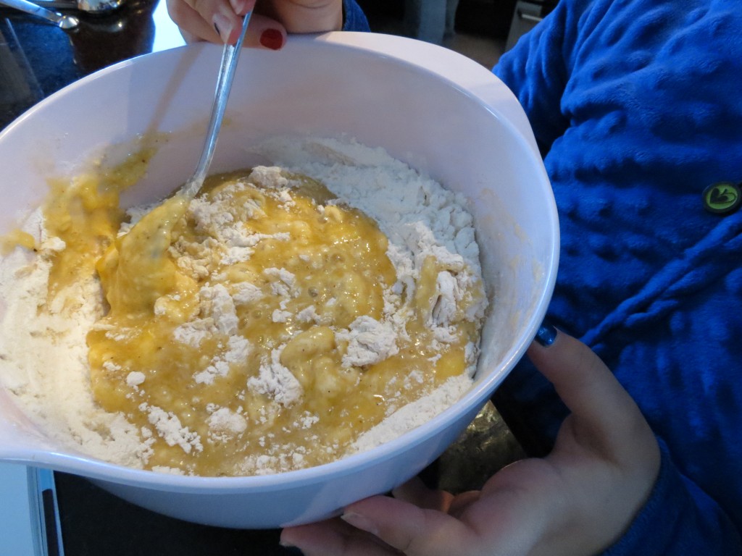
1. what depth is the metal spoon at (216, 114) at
33.5 centimetres
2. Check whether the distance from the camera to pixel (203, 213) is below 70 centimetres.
yes
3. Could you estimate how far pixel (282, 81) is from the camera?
34.7 centimetres
